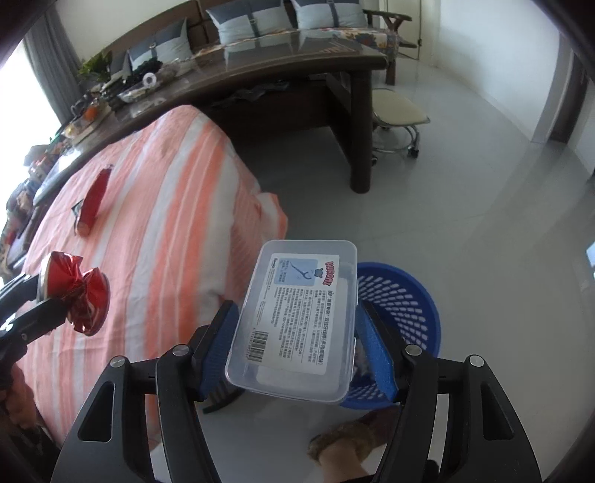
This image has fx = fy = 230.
wheeled stool position in the image - <398, 115>
pixel of the blue trash basket - <405, 297>
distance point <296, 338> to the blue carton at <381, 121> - Not in view.
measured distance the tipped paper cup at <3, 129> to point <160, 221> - Tipped paper cup not visible.
depth to point <275, 368> - 3.5 inches.
